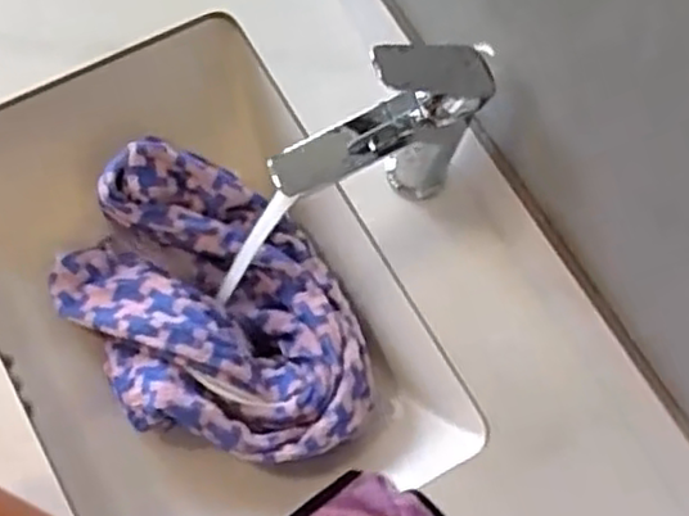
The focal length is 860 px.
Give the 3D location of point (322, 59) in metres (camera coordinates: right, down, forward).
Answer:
(-0.019, -0.168, 0.726)

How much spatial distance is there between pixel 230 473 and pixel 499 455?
0.225 meters

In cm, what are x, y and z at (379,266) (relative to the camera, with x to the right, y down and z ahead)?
(3.1, 0.7, 75.9)

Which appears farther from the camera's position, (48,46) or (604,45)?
(48,46)

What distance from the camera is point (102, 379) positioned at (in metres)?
0.720

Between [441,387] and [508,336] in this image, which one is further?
[441,387]

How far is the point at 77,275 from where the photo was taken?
0.734 meters

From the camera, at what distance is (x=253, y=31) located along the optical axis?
75.3 cm

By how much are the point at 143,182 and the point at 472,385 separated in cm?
31.7

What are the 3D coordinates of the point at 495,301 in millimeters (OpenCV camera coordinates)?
(117, 33, 670)

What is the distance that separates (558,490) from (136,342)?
1.132ft

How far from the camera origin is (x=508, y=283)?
2.183 feet

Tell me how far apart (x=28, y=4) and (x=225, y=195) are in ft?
0.772

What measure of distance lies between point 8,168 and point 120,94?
0.382 feet

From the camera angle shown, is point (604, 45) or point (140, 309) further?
point (140, 309)

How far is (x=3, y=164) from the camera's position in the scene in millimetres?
720

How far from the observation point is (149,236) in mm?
751

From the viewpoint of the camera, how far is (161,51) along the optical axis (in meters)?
0.750

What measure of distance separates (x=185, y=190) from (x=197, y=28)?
146 mm

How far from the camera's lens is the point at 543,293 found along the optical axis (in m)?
0.653

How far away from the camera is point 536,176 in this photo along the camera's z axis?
674 mm
